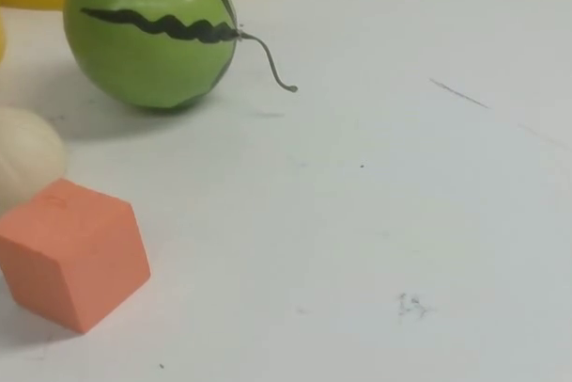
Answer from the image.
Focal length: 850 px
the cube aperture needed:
2.1 inches
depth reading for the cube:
11.1 inches
